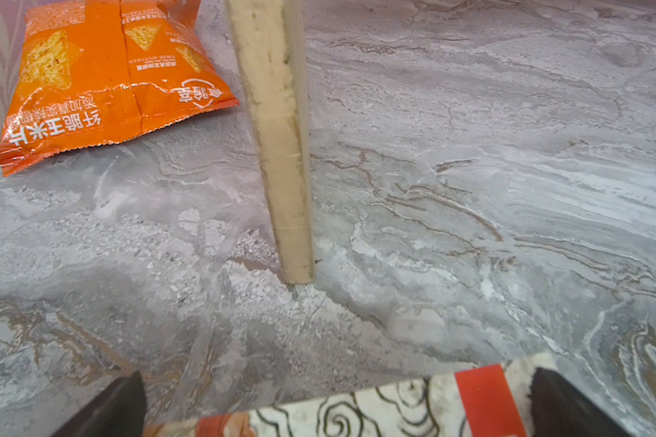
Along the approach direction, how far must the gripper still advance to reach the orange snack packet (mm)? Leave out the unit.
169
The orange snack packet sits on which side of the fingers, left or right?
left
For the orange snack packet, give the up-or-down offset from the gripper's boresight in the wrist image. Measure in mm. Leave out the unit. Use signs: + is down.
-27
